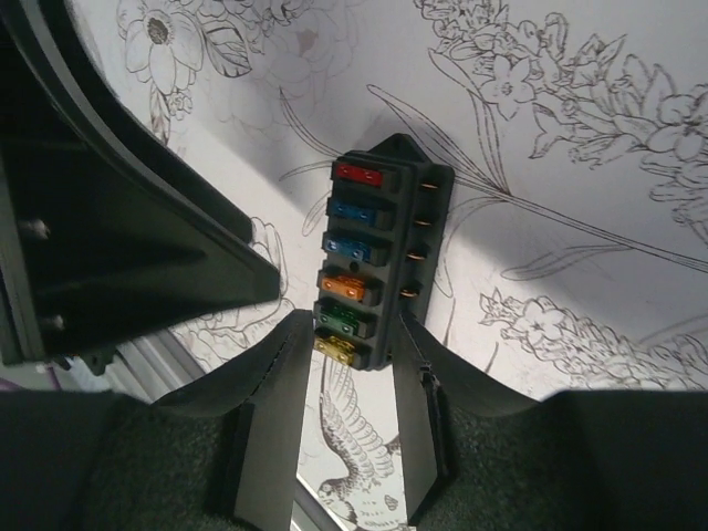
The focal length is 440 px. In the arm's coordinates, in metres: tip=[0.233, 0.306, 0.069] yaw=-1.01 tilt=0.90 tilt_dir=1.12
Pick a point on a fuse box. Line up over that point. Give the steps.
Fuse box: at (389, 199)
Spot straight below the gripper: (397, 299)
Error right in the image ~ 0.001 m
Error up in the image ~ 0.041 m
Image right, in the arm's axes = (cos(yaw), sin(yaw)) = (cos(-1.01), sin(-1.01)) = (0.532, -0.847)
Image up, in the arm's axes = (-sin(yaw), cos(yaw)) = (0.847, 0.532)
Move = error right * image right + error up * image up = 0.001 * (0.532, -0.847) + 0.041 * (0.847, 0.532) = (0.035, 0.021) m
Target = tip + move = (0.233, 0.306) + (0.035, 0.021) = (0.268, 0.327) m
Distance to move = sqrt(0.035**2 + 0.021**2) = 0.041 m
Lined up to begin with (within 0.02 m)? 0.041 >= 0.02, so no
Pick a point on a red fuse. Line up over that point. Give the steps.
Red fuse: at (347, 172)
Spot straight below the gripper: (397, 299)
Error right in the image ~ -0.016 m
Error up in the image ~ 0.052 m
Image right, in the arm's axes = (cos(yaw), sin(yaw)) = (cos(-1.01), sin(-1.01)) = (0.532, -0.847)
Image up, in the arm's axes = (-sin(yaw), cos(yaw)) = (0.847, 0.532)
Move = error right * image right + error up * image up = -0.016 * (0.532, -0.847) + 0.052 * (0.847, 0.532) = (0.036, 0.041) m
Target = tip + move = (0.233, 0.306) + (0.036, 0.041) = (0.269, 0.347) m
Distance to move = sqrt(0.036**2 + 0.041**2) = 0.055 m
Lined up to begin with (within 0.02 m)? 0.055 >= 0.02, so no
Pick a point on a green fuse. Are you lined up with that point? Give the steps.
Green fuse: at (335, 315)
Spot straight below the gripper: (397, 299)
Error right in the image ~ -0.024 m
Error up in the image ~ -0.008 m
Image right, in the arm's axes = (cos(yaw), sin(yaw)) = (cos(-1.01), sin(-1.01)) = (0.532, -0.847)
Image up, in the arm's axes = (-sin(yaw), cos(yaw)) = (0.847, 0.532)
Move = error right * image right + error up * image up = -0.024 * (0.532, -0.847) + (-0.008) * (0.847, 0.532) = (-0.020, 0.016) m
Target = tip + move = (0.233, 0.306) + (-0.020, 0.016) = (0.213, 0.322) m
Distance to move = sqrt((-0.020)**2 + 0.016**2) = 0.026 m
Lined up (within 0.02 m)? 0.026 >= 0.02, so no
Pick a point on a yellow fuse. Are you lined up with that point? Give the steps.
Yellow fuse: at (337, 349)
Spot straight below the gripper: (397, 299)
Error right in the image ~ -0.022 m
Error up in the image ~ -0.023 m
Image right, in the arm's axes = (cos(yaw), sin(yaw)) = (cos(-1.01), sin(-1.01)) = (0.532, -0.847)
Image up, in the arm's axes = (-sin(yaw), cos(yaw)) = (0.847, 0.532)
Move = error right * image right + error up * image up = -0.022 * (0.532, -0.847) + (-0.023) * (0.847, 0.532) = (-0.031, 0.006) m
Target = tip + move = (0.233, 0.306) + (-0.031, 0.006) = (0.202, 0.312) m
Distance to move = sqrt((-0.031)**2 + 0.006**2) = 0.032 m
Lined up (within 0.02 m)? 0.032 >= 0.02, so no
